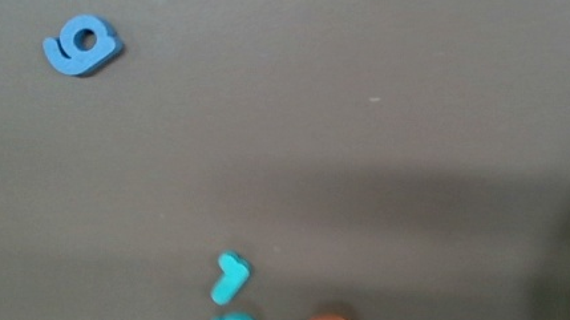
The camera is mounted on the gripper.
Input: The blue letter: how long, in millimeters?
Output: roughly 36 millimetres
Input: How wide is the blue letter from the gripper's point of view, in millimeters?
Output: roughly 25 millimetres
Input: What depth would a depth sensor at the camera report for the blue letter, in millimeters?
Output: roughly 253 millimetres
